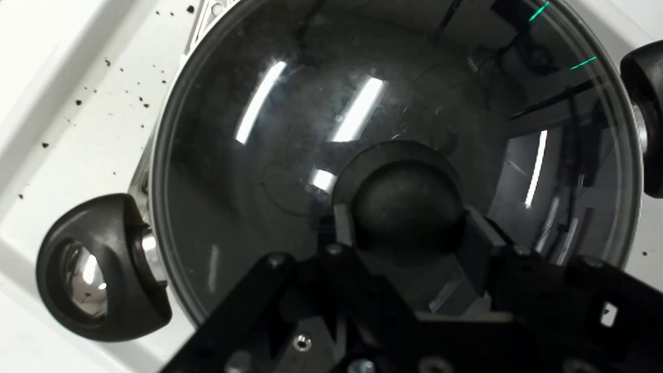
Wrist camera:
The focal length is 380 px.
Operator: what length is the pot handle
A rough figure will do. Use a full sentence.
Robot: The physical length of the pot handle comes to roughly 78 millimeters.
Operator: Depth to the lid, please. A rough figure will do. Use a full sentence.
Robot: The camera is separated from the lid by 215 millimeters.
